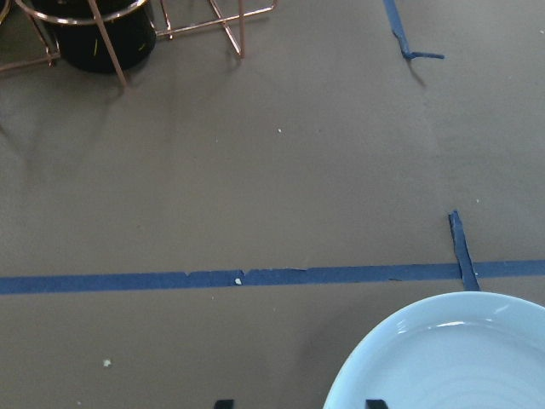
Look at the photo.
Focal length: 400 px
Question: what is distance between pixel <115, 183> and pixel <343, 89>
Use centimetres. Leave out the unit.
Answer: 17.7

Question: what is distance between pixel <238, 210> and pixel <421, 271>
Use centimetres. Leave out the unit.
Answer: 11.9

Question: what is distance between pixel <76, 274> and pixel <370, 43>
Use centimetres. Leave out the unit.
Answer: 27.7

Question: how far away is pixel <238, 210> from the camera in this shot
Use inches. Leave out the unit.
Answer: 9.8

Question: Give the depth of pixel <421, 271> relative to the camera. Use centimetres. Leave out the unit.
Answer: 24.4

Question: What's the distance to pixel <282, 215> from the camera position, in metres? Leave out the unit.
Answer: 0.249

